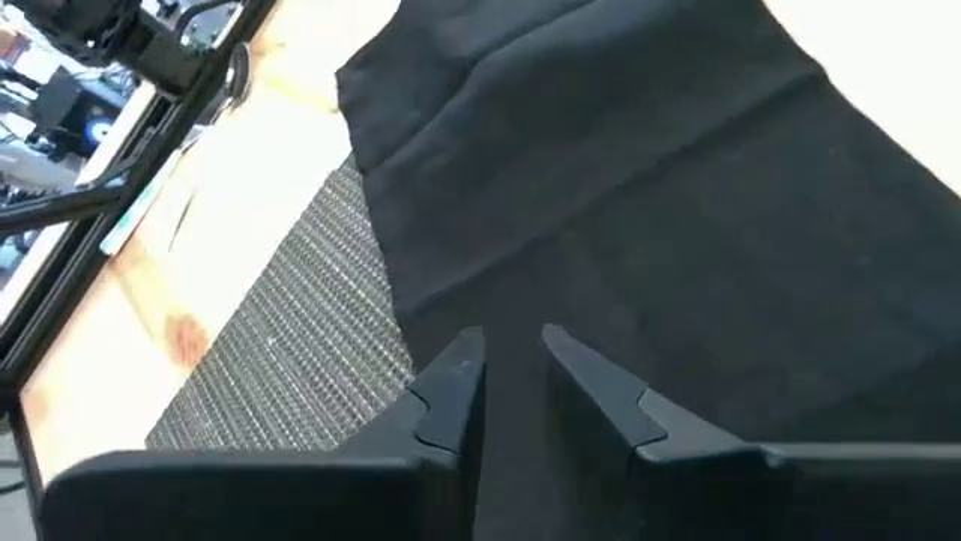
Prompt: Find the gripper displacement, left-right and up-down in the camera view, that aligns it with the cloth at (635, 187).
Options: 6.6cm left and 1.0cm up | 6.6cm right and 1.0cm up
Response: 6.6cm right and 1.0cm up

